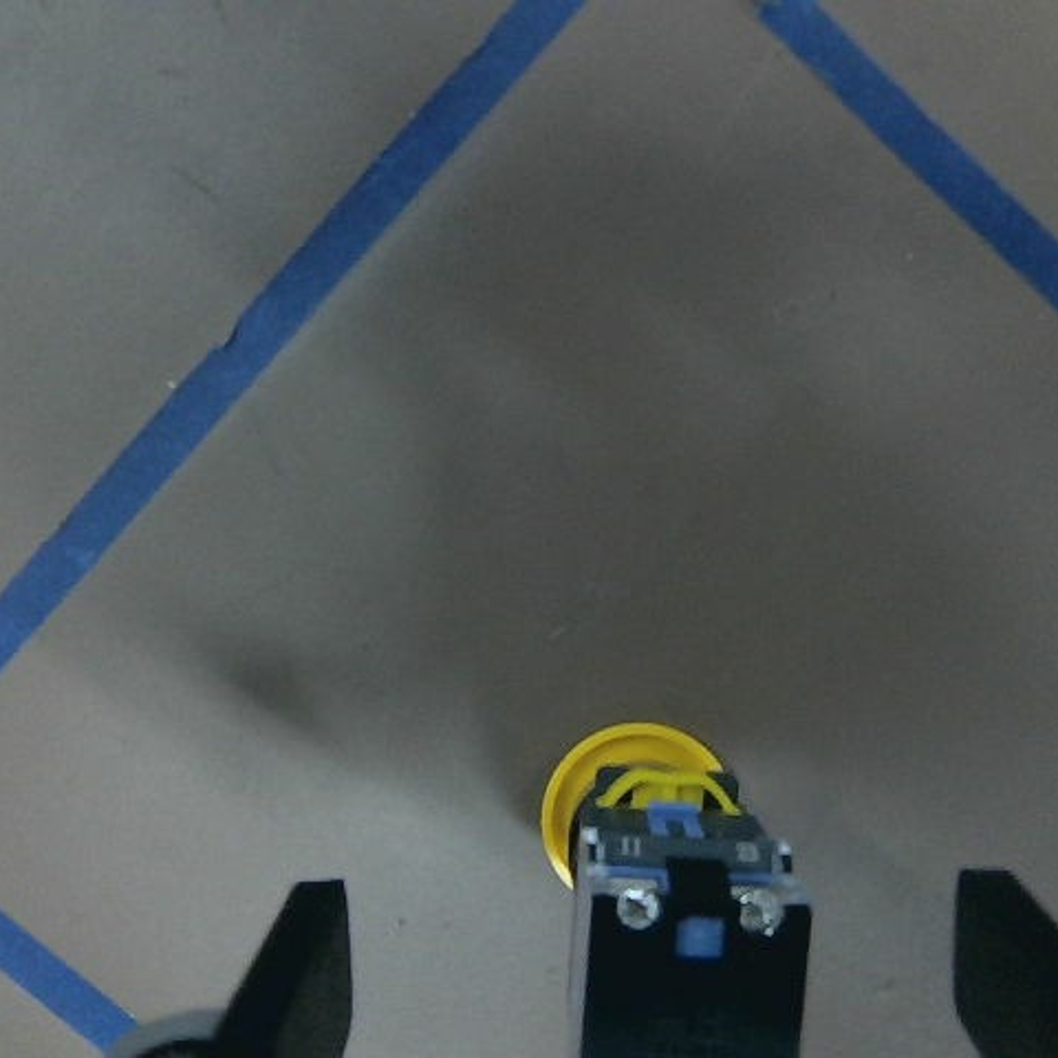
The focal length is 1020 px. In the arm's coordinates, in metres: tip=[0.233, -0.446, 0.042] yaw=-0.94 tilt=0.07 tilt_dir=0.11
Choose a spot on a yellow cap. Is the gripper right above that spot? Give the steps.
Yellow cap: at (627, 743)
Going straight down, the gripper lands at: (645, 899)
Error right in the image ≈ 0.001 m
Error up in the image ≈ 0.013 m
Image right, in the arm's axes = (cos(yaw), sin(yaw)) = (cos(-0.94), sin(-0.94)) = (0.590, -0.808)
Image up, in the arm's axes = (-sin(yaw), cos(yaw)) = (0.808, 0.590)
Move = error right × image right + error up × image up = 0.001 × (0.590, -0.808) + 0.013 × (0.808, 0.590) = (0.011, 0.007) m
Target = tip + move = (0.233, -0.446) + (0.011, 0.007) = (0.244, -0.439) m
Distance to move = √(0.011² + 0.007²) = 0.013 m
Lined up (within 0.02 m)? 0.013 < 0.02, so yes
